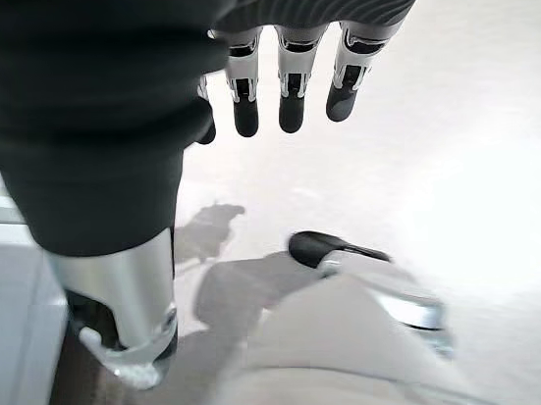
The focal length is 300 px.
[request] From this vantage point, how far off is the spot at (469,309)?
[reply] It's 51.1 centimeters away.
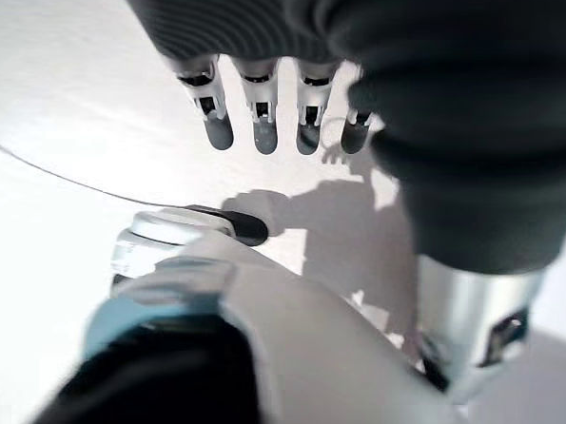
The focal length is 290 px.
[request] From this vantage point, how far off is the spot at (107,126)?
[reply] It's 54.5 centimeters away.
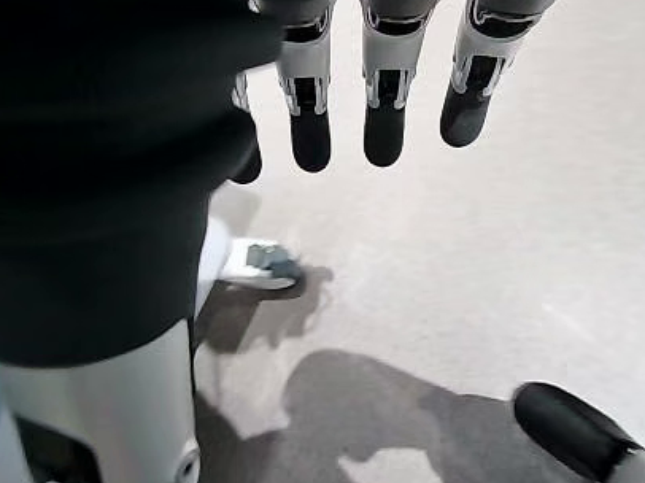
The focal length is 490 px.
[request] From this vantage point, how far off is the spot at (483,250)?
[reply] It's 64.8 centimeters away.
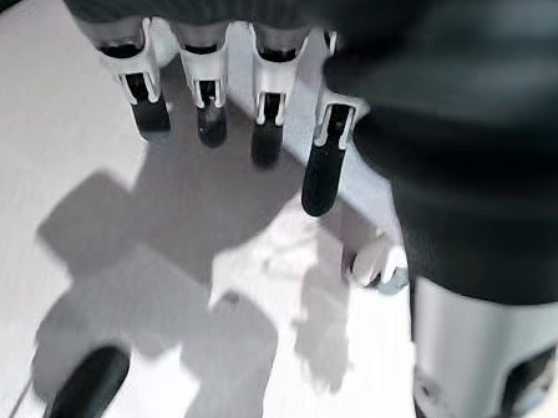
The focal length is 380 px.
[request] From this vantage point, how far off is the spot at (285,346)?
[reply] It's 65.0 centimeters away.
